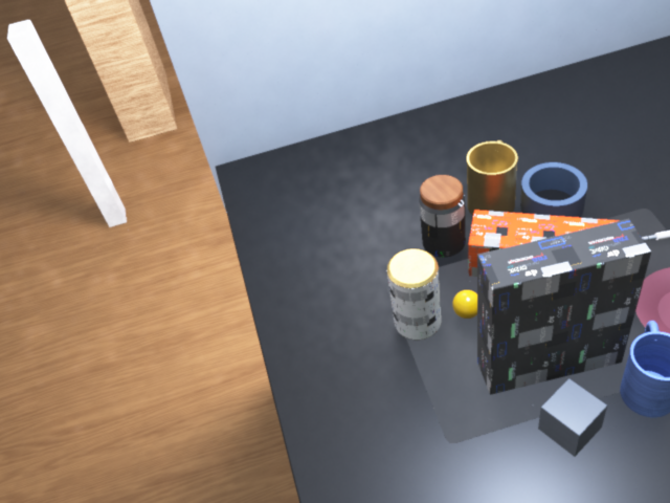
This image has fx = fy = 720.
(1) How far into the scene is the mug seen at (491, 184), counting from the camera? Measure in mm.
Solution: 1068
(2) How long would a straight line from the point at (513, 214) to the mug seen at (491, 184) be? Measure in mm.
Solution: 62
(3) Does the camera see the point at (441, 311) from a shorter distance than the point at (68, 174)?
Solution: Yes
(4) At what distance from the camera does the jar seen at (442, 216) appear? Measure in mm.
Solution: 1019
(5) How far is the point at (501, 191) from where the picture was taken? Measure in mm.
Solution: 1079
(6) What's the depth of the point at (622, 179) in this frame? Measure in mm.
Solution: 1146
